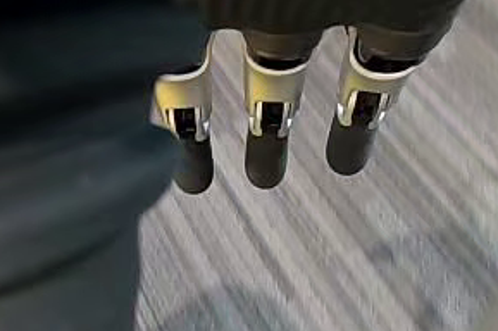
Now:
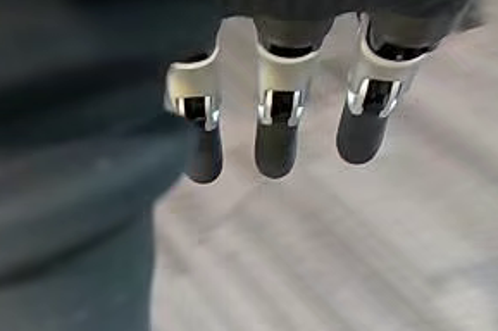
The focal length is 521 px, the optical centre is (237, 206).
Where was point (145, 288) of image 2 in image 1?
on the gripper
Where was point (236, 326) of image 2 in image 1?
[248, 224]
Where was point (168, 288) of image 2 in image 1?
hidden
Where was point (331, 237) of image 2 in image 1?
hidden
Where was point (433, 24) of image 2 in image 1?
on the gripper
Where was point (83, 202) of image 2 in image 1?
on the gripper
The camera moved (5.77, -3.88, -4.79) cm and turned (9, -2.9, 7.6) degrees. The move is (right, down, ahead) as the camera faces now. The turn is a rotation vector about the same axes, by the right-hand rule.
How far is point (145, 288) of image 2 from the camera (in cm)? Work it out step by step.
Same point in image 1: it moves with the camera, so can't triangulate
Estimated depth ≈ 6.6 cm
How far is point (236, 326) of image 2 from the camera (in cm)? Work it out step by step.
Same point in image 1: (248, 224)
Lens distortion: small
Corrected for the turn = (248, 224) rotated by (-9, 2.9, -7.6) degrees = (283, 304)
Shift in x = 283 - 236 = 47 px
Pixels from centre = 283 - 237 = 46 px
Depth = (focal length · move right - pixels from centre · move ahead) / shift = (521 · 5.77 - 46 · (-4.79)) / 47 = (3006.17 - (-220.34)) / 47 = 3226.51 / 47 = 68.6 cm
